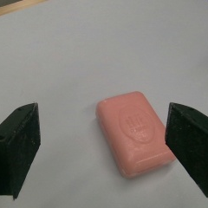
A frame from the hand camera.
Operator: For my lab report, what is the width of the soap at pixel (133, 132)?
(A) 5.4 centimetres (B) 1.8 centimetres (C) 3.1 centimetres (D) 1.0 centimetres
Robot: A
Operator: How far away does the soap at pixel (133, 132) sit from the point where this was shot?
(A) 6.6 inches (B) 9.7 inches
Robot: A
